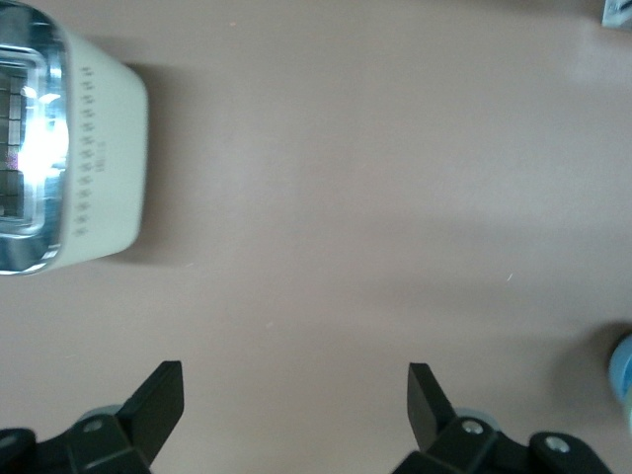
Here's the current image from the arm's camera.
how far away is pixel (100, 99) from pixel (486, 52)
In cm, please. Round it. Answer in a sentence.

In the real scene, pixel (486, 52) and pixel (100, 99) are separated by 47cm, point to point.

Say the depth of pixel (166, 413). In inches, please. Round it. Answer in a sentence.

In camera coordinates, pixel (166, 413) has a depth of 5in.

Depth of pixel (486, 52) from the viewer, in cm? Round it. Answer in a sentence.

The range from the camera to pixel (486, 52) is 49cm.

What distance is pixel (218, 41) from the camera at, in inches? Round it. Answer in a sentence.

The depth of pixel (218, 41) is 20in.

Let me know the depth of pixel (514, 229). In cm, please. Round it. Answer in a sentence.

The range from the camera to pixel (514, 229) is 52cm.

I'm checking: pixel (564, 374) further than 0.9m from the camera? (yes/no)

no

